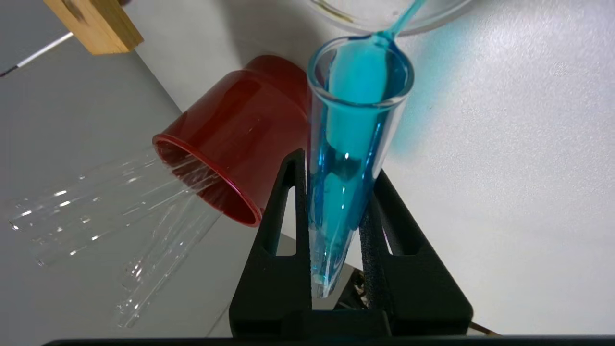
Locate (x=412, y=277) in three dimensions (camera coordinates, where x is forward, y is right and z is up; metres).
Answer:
(0.073, 0.026, -0.025)

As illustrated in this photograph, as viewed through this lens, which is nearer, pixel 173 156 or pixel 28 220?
pixel 173 156

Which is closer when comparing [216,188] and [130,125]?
[216,188]

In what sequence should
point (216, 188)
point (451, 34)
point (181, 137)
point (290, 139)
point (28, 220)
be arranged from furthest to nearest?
point (28, 220)
point (216, 188)
point (290, 139)
point (181, 137)
point (451, 34)

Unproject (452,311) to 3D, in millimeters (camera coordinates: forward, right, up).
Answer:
(65, 32, -30)

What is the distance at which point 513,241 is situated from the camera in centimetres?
21.2

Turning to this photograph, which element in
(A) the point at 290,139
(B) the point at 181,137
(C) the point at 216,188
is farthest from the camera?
(C) the point at 216,188

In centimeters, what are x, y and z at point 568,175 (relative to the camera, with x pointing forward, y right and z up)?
(15.2, 13.1, -0.2)

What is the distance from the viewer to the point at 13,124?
0.877 ft

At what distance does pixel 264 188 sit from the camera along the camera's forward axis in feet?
0.570

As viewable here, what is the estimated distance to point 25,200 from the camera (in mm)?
285

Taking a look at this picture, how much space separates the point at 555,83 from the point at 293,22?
0.131m

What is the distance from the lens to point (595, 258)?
7.19 inches

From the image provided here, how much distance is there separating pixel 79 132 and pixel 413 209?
325mm

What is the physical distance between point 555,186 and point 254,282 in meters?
0.169

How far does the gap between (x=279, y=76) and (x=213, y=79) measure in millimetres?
106

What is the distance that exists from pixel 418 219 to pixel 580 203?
0.369 feet

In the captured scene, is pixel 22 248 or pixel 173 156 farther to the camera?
pixel 22 248

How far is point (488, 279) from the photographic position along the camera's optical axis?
0.880 feet

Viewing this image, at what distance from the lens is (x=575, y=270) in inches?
7.87

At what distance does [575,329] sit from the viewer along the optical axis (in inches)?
9.85

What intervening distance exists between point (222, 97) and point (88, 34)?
0.234 feet

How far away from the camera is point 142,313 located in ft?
1.327
